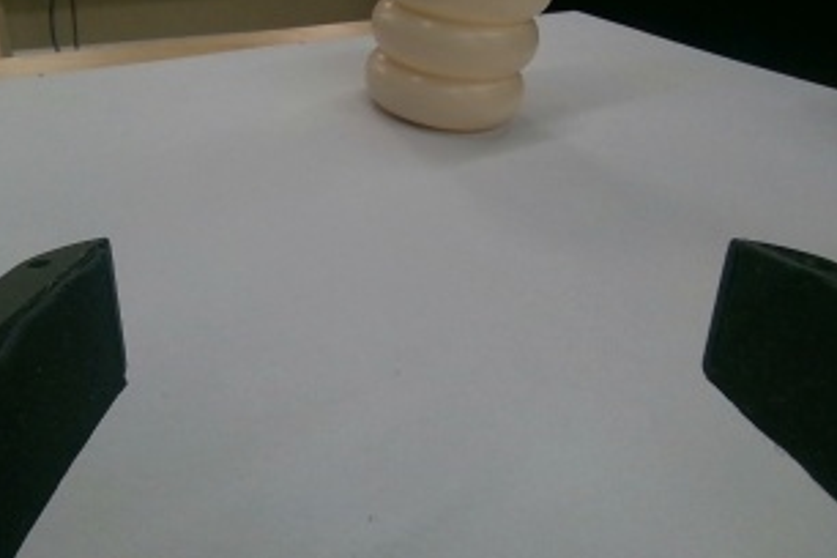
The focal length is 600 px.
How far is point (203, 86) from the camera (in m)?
0.39
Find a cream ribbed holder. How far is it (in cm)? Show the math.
Position in the image: (458, 34)
Opposite edges: (374, 16), (535, 49)
Apparent span = √((535 − 374)² + (49 − 16)²) = 164 px
True span ≈ 9.7 cm
Depth = focal length × true span / apparent span = 600 × 9.7 / 164 = 35.5 cm
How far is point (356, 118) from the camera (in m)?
0.37
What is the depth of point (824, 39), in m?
0.60
